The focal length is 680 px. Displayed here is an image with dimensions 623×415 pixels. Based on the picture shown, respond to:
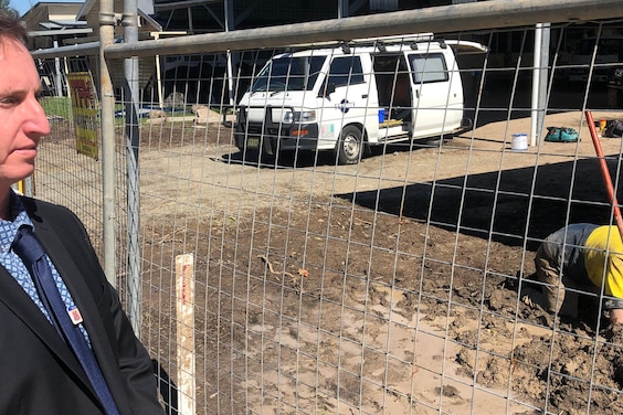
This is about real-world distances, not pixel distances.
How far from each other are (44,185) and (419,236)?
4125 millimetres

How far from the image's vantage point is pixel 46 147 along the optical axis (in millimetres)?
4625

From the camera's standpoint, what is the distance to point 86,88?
127 inches

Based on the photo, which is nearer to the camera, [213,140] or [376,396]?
[376,396]

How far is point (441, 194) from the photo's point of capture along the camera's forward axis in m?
9.64

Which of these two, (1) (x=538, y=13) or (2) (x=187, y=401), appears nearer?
(1) (x=538, y=13)

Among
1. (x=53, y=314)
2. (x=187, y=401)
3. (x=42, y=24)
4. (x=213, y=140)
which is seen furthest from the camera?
(x=42, y=24)

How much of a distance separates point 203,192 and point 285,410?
237 inches

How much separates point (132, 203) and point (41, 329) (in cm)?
174

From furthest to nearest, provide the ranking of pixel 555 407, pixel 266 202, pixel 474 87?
1. pixel 474 87
2. pixel 266 202
3. pixel 555 407

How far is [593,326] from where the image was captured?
16.4ft

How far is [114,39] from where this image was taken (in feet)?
9.69

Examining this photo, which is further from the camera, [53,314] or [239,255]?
[239,255]

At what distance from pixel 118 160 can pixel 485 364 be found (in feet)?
8.97

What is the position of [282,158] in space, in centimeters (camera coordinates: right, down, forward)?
(-51, -85, 1173)

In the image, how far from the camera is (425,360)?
4516 mm

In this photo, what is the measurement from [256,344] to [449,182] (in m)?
6.21

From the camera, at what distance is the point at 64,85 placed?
4.45 m

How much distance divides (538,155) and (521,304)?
4.12 m

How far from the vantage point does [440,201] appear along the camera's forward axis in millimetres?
9255

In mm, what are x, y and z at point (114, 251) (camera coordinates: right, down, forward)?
(-884, 196, 2994)

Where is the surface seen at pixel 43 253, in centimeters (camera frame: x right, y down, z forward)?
(-60, 10, 149)

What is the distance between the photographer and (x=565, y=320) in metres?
5.17
